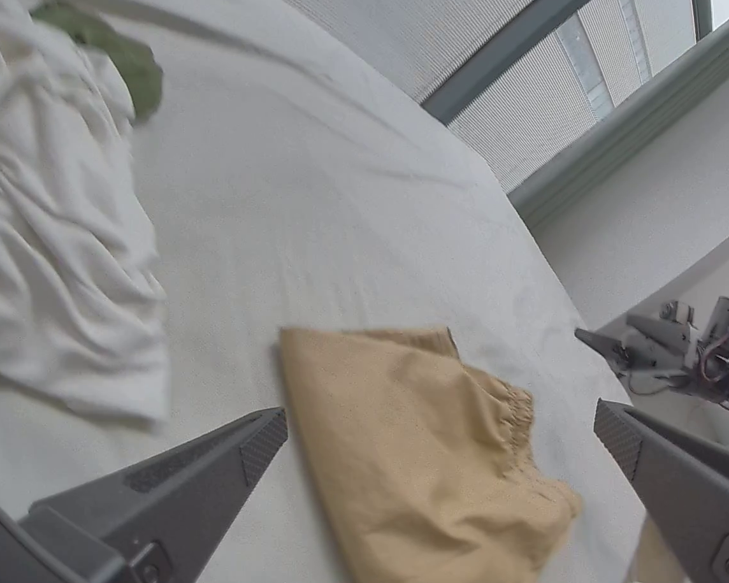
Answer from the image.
Is it the surface at (x=357, y=202) or the surface at (x=392, y=473) that's closer to the camera? The surface at (x=392, y=473)
Is the surface at (x=643, y=292) out past 1 meter from the camera? Return a boolean. True
Guess how far the surface at (x=154, y=145) is from the lens. Approximately 0.24 meters
